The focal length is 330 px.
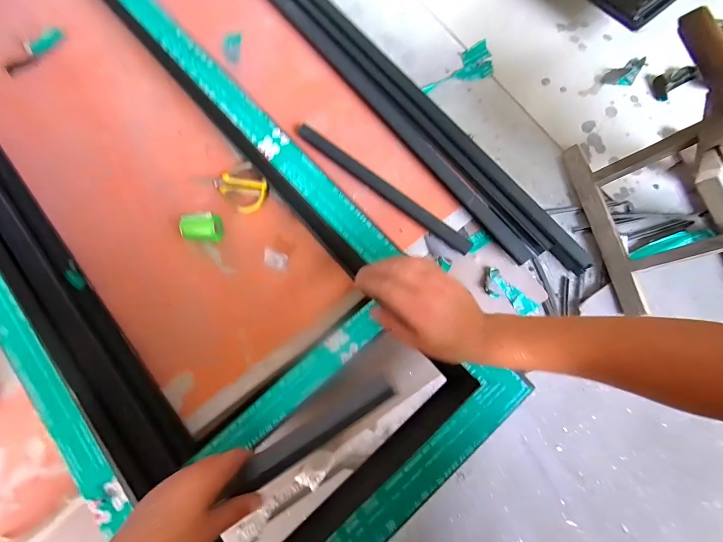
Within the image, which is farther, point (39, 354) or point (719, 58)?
point (39, 354)

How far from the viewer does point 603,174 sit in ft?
1.88

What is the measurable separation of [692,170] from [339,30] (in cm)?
72.3

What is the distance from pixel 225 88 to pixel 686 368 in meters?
0.65

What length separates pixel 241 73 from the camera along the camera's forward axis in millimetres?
695

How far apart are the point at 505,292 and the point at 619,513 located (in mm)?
354

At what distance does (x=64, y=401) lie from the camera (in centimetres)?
41.8

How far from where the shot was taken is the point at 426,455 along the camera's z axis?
1.267ft

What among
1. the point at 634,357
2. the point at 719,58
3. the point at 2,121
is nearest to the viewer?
the point at 634,357

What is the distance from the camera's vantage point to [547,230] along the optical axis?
22.45 inches

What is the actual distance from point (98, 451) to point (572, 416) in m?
0.66

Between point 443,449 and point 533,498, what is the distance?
233 millimetres

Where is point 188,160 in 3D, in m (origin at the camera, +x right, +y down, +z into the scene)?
(-0.336, -0.214, 0.647)

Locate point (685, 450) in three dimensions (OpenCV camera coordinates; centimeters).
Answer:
(47.3, 26.2, 48.8)

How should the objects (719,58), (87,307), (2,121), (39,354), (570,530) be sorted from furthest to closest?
(2,121), (87,307), (570,530), (39,354), (719,58)

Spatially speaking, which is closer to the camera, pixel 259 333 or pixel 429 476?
pixel 429 476

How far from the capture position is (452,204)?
0.61m

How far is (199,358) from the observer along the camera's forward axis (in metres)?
0.54

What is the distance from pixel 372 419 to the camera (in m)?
0.53

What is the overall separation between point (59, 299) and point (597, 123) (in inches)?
39.01

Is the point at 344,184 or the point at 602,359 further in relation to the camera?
the point at 344,184

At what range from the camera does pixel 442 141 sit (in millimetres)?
626

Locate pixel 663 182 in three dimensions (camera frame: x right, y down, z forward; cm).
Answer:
(56.5, -16.6, 62.6)
